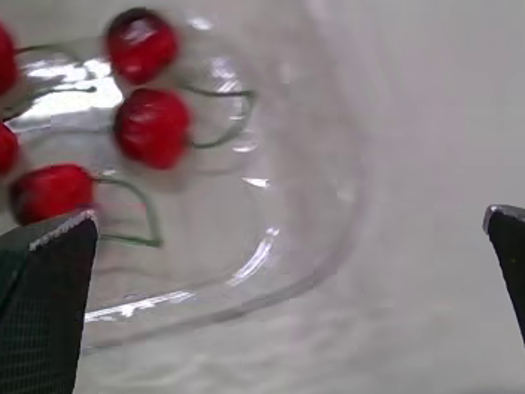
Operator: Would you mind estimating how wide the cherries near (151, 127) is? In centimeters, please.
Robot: 3.1 centimeters
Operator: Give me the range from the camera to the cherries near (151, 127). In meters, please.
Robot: 0.233 meters
